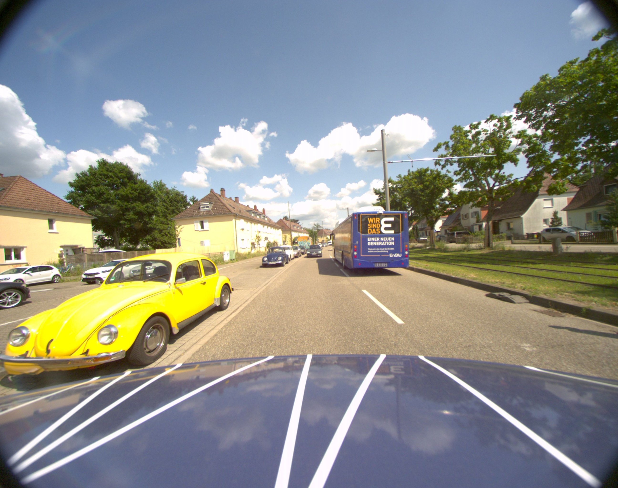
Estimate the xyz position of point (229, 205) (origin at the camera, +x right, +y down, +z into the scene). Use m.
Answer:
(-12.52, -6.38, 33.60)

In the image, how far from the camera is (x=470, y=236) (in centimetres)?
3278

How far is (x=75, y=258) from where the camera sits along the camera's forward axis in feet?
67.1

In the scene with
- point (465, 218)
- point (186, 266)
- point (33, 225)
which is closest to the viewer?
point (186, 266)

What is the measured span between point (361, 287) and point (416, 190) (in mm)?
24093

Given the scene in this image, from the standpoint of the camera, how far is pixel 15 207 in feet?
63.9

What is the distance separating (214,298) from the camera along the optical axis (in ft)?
16.1

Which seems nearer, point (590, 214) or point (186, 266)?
point (186, 266)

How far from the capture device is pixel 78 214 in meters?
24.8

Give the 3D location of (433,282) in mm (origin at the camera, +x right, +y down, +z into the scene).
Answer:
(4884, 1444, 8590)

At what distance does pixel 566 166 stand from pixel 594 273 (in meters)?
9.82

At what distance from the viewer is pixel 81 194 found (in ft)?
89.3

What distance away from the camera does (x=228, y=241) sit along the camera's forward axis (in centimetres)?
3054

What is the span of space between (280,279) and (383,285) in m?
4.93

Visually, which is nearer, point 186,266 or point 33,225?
point 186,266

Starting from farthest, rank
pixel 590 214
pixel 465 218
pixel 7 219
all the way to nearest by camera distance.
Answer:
pixel 465 218 > pixel 590 214 > pixel 7 219

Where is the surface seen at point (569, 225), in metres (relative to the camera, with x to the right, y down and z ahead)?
(29.46, -2.41, 24.60)

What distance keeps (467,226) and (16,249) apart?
6236 cm

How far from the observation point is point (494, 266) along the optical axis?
1144 centimetres

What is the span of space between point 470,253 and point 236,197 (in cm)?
3603

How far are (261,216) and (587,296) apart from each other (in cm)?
4446

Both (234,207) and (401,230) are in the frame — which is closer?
(401,230)

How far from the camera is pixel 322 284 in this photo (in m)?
9.05
